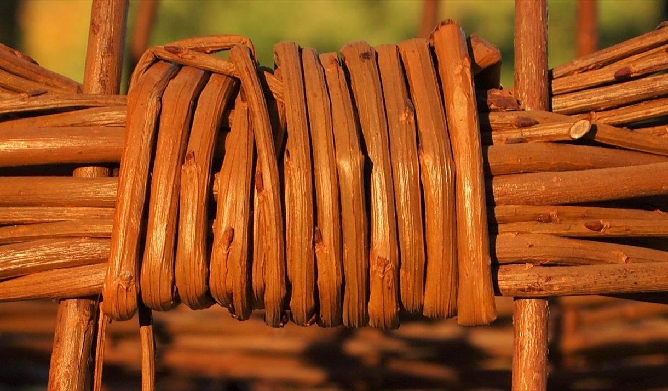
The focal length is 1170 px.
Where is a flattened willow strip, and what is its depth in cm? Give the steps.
Pixel: (466, 178)
Opposite edges: (450, 23), (479, 323)
Apparent span = √((479 − 450)² + (323 − 23)²) = 301 px
Physical span ≈ 8.7 cm
Depth = focal length × physical span / apparent span = 1170 × 8.7 / 301 = 33.8 cm
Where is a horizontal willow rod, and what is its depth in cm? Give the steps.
Pixel: (539, 132)
Opposite edges: (483, 139), (589, 127)
Apparent span = √((589 − 483)² + (139 − 127)²) = 107 px
Physical span ≈ 3.3 cm
Depth = focal length × physical span / apparent span = 1170 × 3.3 / 107 = 36.1 cm
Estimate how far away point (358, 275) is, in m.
0.336
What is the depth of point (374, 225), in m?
0.338
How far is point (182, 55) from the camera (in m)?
0.366
